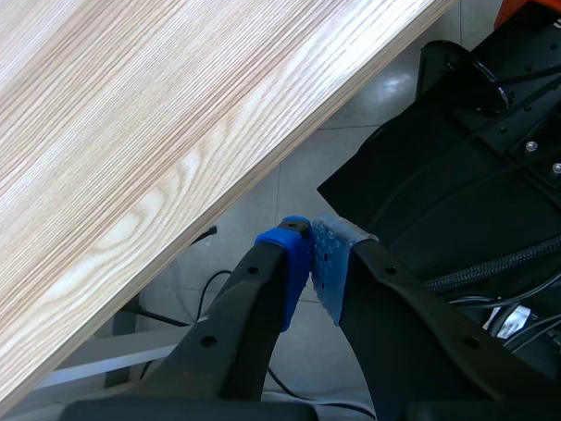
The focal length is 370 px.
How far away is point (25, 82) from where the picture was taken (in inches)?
10.98

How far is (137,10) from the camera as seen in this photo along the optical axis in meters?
0.250

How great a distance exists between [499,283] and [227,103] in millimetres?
290

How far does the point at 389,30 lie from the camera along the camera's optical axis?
0.183 meters

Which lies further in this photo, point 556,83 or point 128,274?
point 556,83

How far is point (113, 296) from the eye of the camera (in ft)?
0.692

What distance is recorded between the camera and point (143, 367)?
3.327 ft

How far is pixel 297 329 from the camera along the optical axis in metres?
0.902

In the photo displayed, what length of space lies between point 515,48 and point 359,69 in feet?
0.956

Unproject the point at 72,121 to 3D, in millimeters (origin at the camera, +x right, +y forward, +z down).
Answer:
(-144, 252, -62)

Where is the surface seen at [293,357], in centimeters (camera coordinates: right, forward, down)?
(3.3, 89.4, 36.6)

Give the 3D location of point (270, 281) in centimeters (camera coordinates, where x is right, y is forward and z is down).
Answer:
(-0.2, 8.9, 1.7)

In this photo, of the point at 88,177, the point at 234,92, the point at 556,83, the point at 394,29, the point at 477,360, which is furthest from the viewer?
the point at 556,83

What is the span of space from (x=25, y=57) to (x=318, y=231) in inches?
11.76

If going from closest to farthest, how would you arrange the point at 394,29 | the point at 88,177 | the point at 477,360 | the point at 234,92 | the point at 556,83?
the point at 477,360 < the point at 394,29 < the point at 234,92 < the point at 88,177 < the point at 556,83

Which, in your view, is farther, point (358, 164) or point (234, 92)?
point (358, 164)

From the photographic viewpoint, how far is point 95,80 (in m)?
0.252

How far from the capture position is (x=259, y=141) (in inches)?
7.75

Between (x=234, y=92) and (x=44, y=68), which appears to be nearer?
(x=234, y=92)

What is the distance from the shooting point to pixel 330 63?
19.1cm

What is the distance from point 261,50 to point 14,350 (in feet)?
0.795

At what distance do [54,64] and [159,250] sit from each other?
17.8 centimetres

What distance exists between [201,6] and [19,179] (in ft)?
0.580
